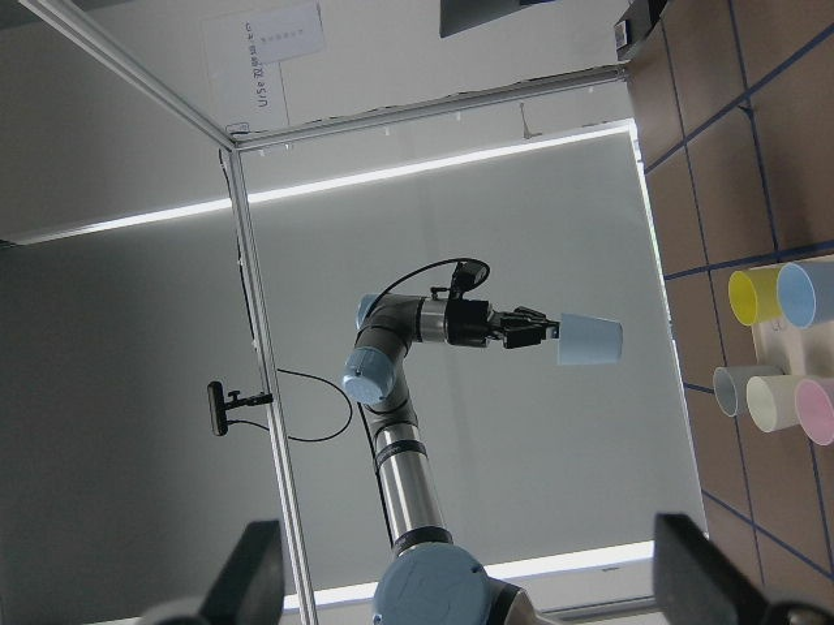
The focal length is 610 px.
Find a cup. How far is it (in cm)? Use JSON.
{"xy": [805, 283], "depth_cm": 67.9}
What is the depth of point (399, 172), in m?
2.543
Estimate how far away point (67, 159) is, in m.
2.647
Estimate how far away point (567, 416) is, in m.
2.468
